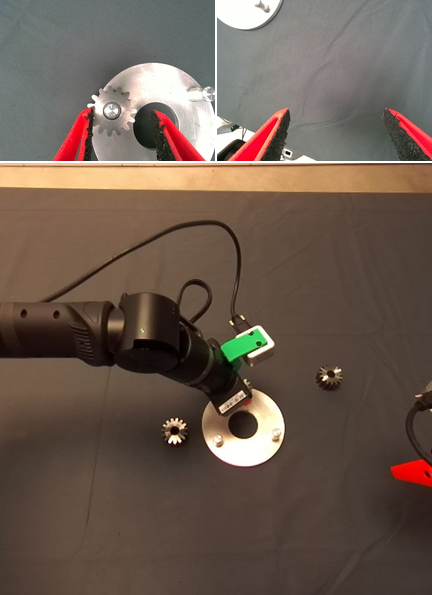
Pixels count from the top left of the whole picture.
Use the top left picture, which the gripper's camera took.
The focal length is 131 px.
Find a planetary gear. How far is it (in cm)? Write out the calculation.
Location: (112, 110)
Opposite edges: (106, 91), (120, 134)
Span in the image = sqrt((120 - 106)^2 + (134 - 91)^2) = 45 px
Physical span: about 3.3 cm
Distance = focal length * physical span / span in the image = 131 * 3.3 / 45 = 9.6 cm
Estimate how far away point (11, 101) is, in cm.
13.3
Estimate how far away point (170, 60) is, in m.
0.155
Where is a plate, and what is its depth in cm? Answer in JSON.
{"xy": [161, 84], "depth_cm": 13.8}
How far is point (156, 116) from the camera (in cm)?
8.8
